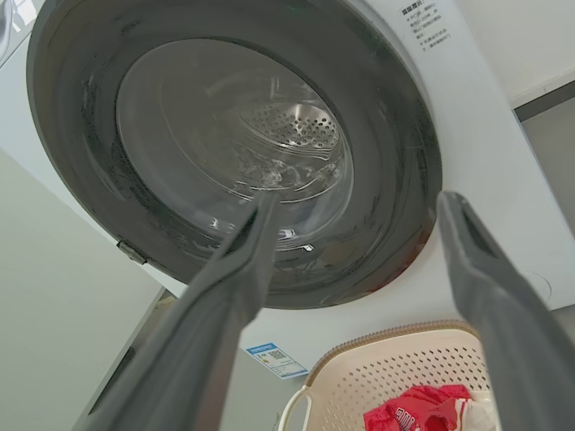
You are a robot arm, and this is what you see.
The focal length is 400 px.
* **direct distance the point at column 233, row 182–the door located at column 77, row 97:** 21.8 centimetres.
* **dist the point at column 275, row 399 to the point at column 535, row 105:** 93.0 centimetres.
* **camera-nearest of the door located at column 77, row 97 and the point at column 233, row 182:** The door located at column 77, row 97.
